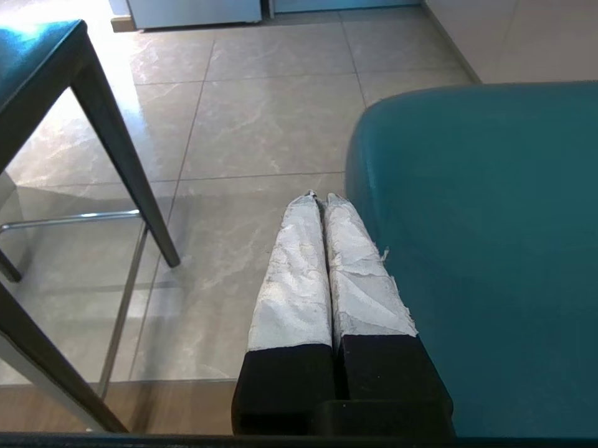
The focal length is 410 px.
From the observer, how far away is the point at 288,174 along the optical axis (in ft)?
3.953

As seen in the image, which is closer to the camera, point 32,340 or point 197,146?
point 32,340

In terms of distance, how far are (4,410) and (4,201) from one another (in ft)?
2.163

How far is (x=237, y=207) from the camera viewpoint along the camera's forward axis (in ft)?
3.664

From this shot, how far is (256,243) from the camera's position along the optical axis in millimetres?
1026

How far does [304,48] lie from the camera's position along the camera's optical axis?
1774mm

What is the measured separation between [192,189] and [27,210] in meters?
0.481

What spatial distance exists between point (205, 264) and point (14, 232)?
560 millimetres

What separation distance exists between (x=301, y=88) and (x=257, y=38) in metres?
0.503

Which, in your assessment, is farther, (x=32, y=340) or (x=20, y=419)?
(x=20, y=419)

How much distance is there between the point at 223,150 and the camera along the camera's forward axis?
1294 millimetres

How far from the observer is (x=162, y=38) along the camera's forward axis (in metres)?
1.906

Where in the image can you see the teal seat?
[507,249]

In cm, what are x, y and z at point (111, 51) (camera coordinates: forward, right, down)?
(183.7, -87.6, -80.7)

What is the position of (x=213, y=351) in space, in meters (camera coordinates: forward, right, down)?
(0.826, -0.178, 0.267)

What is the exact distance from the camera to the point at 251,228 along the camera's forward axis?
1060 mm

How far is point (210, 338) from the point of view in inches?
33.38

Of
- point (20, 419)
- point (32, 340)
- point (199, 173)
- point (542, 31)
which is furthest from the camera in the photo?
point (199, 173)
